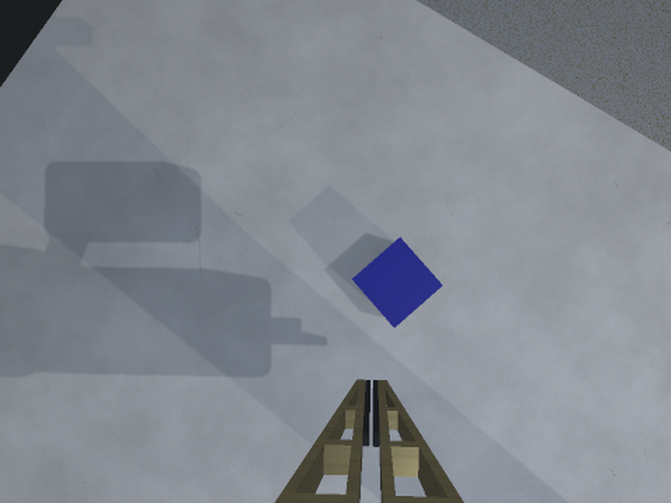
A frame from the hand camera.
The block seen at <397, 282> sits 16.5 centimetres from the camera.
The spot at pixel <253, 119> sits 21.4 centimetres from the camera.
Measured from the camera, the spot at pixel <271, 496> is 19.9 centimetres away.
The vector from the block seen at <397, 282> to the spot at pixel <516, 49> has a length of 130.2 centimetres.
